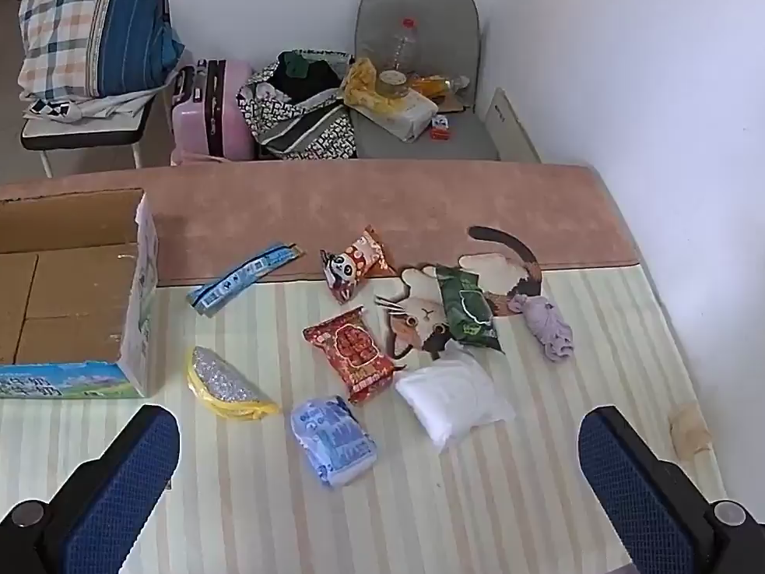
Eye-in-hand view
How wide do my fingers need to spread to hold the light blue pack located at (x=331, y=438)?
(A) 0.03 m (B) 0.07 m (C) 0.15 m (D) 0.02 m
B
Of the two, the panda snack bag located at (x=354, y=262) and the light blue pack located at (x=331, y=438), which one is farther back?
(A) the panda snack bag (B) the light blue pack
A
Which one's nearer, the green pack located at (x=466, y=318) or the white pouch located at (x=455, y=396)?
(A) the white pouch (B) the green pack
A
